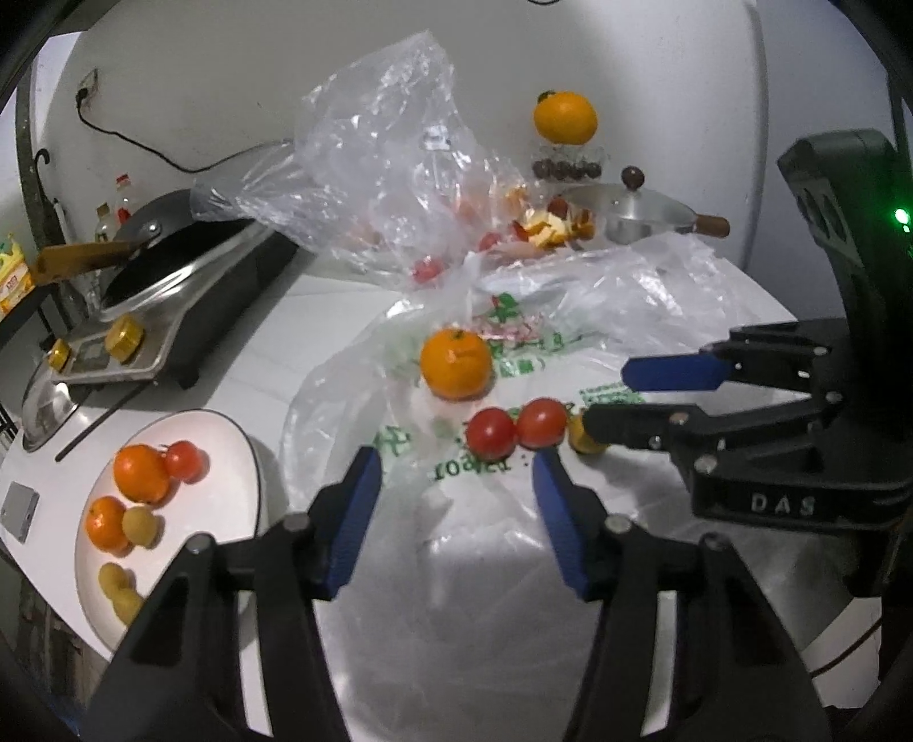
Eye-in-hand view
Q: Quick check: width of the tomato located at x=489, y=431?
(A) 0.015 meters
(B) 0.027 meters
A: B
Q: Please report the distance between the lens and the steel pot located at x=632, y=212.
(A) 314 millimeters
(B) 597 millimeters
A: A
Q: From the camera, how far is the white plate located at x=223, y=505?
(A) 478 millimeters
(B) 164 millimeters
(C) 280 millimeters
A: B
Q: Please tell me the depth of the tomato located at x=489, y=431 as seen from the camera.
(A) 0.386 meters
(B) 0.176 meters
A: B
